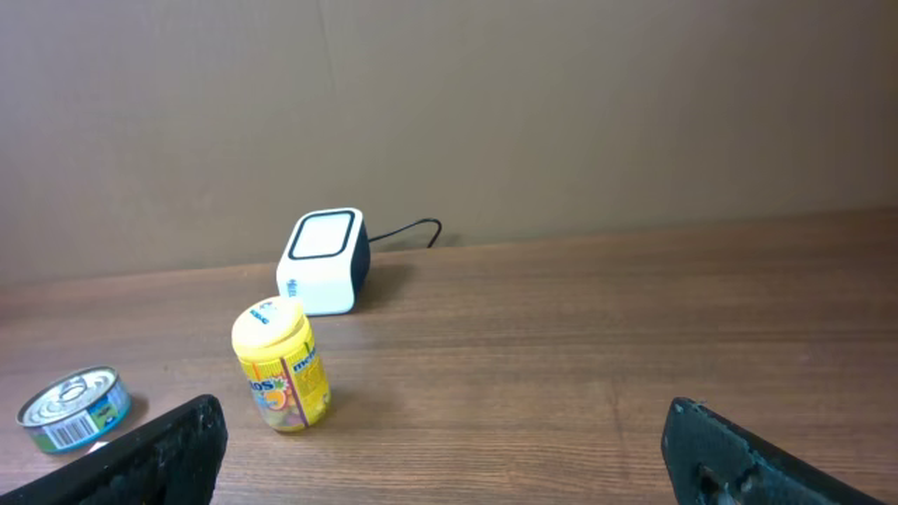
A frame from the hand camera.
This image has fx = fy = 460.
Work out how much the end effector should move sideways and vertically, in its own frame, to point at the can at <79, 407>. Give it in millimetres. left: 307 millimeters and down: 204 millimeters
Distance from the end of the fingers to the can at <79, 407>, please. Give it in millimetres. 426 millimeters
